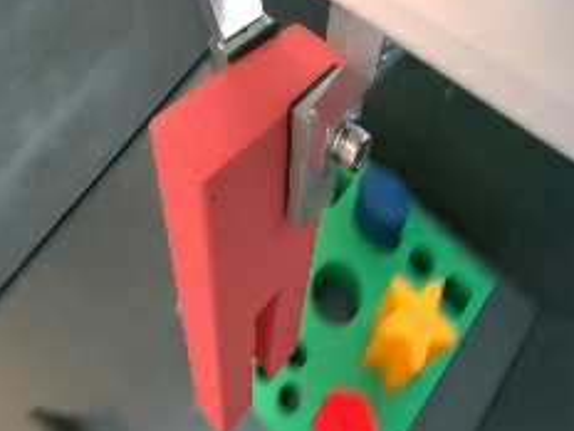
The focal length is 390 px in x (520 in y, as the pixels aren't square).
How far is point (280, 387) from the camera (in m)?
0.37
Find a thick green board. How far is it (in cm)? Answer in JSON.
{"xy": [332, 352], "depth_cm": 37.8}
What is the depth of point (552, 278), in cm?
38.9
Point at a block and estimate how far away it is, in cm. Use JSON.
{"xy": [409, 330], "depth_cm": 27.9}
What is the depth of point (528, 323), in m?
0.41
